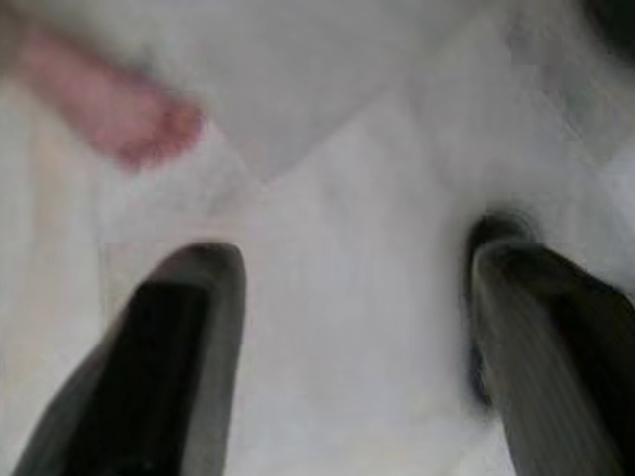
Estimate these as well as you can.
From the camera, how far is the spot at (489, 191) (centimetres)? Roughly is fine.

roughly 65 centimetres

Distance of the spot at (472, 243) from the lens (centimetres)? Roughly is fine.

roughly 65 centimetres

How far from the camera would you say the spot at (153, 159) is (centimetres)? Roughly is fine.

roughly 68 centimetres

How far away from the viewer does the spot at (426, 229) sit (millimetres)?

roughly 652 millimetres

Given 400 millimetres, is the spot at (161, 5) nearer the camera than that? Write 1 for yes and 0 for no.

0

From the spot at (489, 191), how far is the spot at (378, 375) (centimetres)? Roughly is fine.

roughly 22 centimetres

